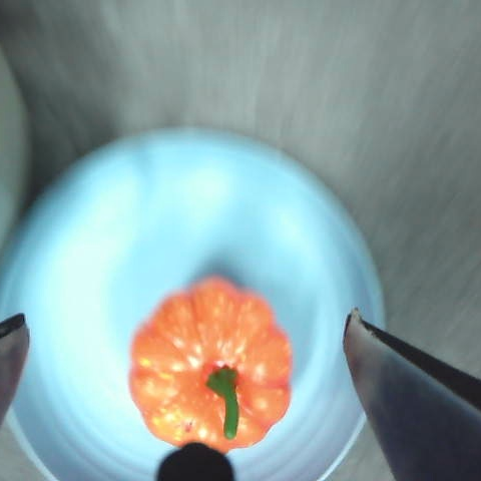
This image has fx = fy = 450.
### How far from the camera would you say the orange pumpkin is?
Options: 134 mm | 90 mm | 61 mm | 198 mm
198 mm

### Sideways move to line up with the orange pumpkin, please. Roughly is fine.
Right 10 mm.

